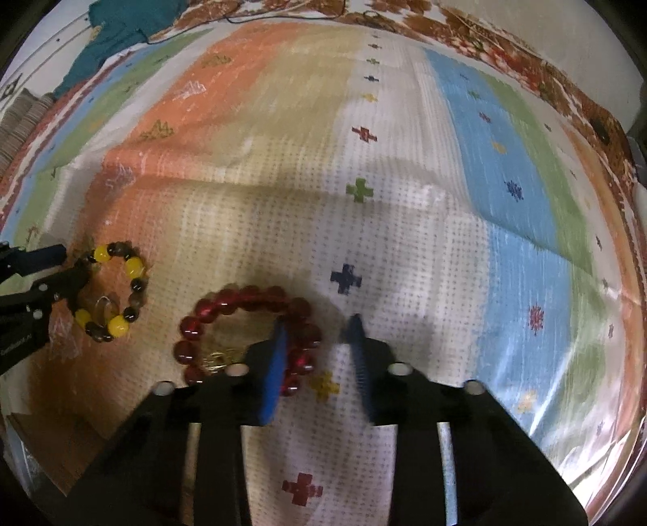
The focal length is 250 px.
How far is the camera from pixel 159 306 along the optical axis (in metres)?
0.117

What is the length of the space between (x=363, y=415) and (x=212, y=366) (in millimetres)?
78

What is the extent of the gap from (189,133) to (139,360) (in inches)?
6.81

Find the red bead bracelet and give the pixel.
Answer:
[246, 332]

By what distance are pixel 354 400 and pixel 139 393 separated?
119 millimetres

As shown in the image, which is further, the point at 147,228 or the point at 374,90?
the point at 374,90

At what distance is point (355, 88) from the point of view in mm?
194

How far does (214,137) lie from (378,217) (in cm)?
13.7

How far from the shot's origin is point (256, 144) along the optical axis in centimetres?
15.8

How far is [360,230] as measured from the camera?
13.6 centimetres

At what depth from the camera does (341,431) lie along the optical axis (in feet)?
0.324

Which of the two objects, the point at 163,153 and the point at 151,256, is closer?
the point at 151,256

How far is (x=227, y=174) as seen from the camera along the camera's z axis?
0.149 meters

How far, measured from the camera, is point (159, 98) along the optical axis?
0.186m

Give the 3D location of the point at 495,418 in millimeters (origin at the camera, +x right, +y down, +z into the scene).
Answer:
(53, 47, 51)

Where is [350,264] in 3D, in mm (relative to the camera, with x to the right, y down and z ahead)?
(15, 0, 129)

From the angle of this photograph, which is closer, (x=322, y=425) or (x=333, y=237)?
(x=322, y=425)

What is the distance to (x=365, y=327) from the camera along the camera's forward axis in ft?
0.388
